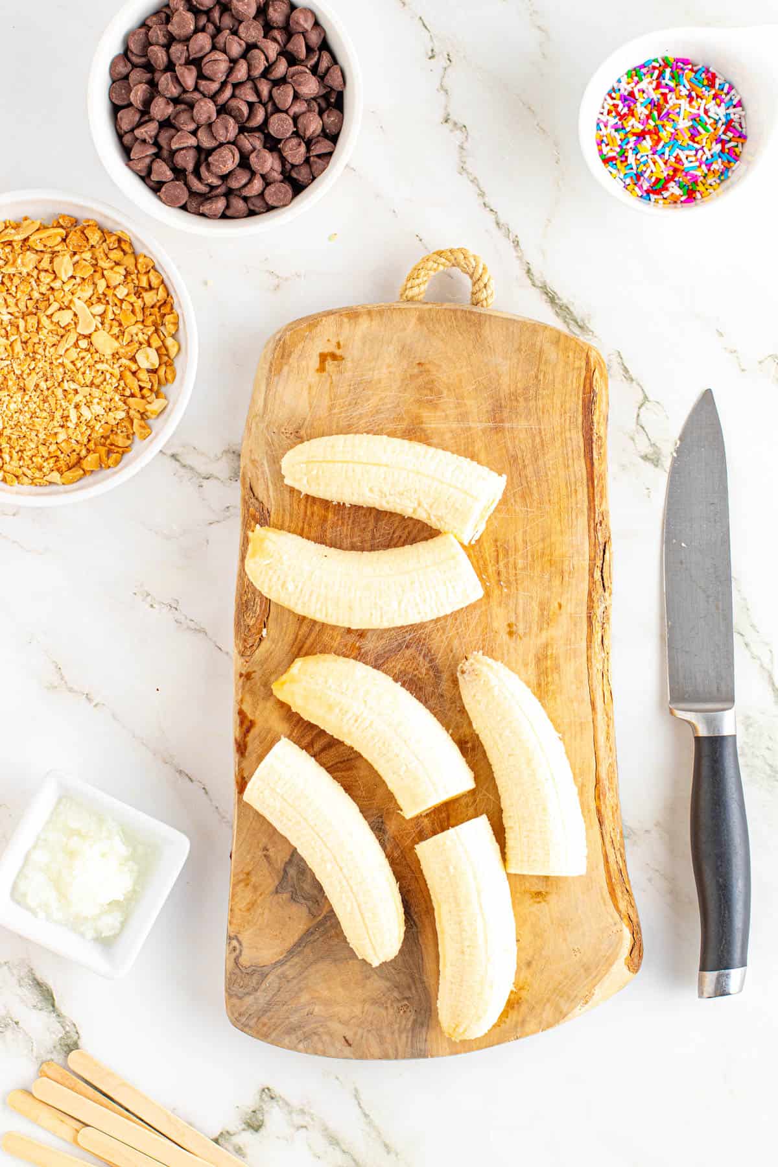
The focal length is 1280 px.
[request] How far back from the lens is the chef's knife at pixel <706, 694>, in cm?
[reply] The depth of the chef's knife at pixel <706, 694> is 54.2 cm.
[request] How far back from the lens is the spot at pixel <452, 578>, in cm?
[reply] The depth of the spot at pixel <452, 578> is 49.5 cm.
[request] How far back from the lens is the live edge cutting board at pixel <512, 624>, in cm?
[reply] The depth of the live edge cutting board at pixel <512, 624> is 51.9 cm.
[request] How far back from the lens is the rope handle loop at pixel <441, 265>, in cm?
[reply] The depth of the rope handle loop at pixel <441, 265> is 52.5 cm.
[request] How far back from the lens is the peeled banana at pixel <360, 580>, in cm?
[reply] The depth of the peeled banana at pixel <360, 580> is 49.6 cm.
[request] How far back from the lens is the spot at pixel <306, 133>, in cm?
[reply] The depth of the spot at pixel <306, 133> is 50.1 cm.
